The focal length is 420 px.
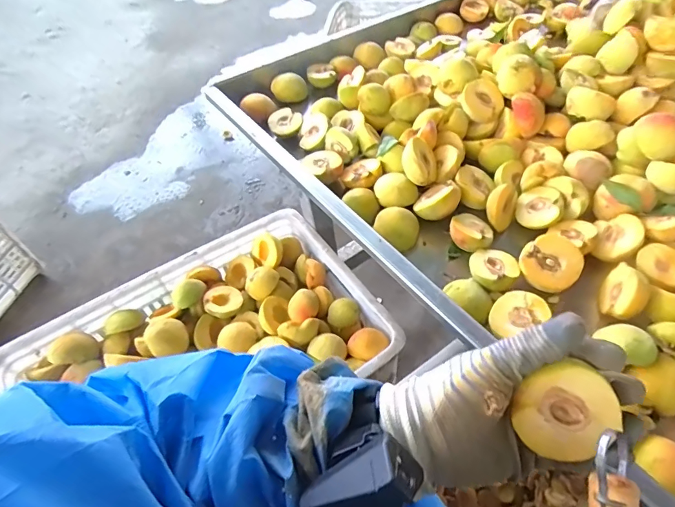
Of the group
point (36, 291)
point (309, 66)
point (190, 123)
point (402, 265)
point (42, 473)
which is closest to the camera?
point (42, 473)

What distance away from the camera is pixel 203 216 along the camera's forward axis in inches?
46.60

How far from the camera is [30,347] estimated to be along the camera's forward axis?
68.1 centimetres

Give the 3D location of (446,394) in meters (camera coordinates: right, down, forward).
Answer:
(0.067, 0.086, 0.255)

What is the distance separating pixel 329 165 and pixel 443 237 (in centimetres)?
19.2

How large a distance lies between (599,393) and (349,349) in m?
0.407

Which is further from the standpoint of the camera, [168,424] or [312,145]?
[312,145]

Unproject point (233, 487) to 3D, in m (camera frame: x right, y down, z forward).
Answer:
(-0.062, 0.140, 0.259)

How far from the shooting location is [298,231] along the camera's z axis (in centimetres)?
78.9

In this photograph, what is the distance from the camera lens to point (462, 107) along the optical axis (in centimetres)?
62.5

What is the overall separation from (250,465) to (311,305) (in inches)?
15.53

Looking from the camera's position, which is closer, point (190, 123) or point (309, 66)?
point (309, 66)

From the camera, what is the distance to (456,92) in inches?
25.56

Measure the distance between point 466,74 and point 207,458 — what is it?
606mm

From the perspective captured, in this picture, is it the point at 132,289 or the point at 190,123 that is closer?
the point at 132,289

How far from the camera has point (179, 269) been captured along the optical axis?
2.442 ft

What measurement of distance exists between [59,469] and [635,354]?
0.448 meters

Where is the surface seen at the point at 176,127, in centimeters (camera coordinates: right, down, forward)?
(-53.2, -41.9, 144.6)

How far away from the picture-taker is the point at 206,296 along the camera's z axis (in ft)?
2.315

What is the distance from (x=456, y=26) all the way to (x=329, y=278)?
0.620m

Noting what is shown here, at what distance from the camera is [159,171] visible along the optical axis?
1.353 metres

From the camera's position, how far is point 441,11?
91.8 centimetres

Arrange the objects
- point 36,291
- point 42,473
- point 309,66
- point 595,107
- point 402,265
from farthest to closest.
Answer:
point 36,291 > point 309,66 > point 595,107 > point 402,265 > point 42,473
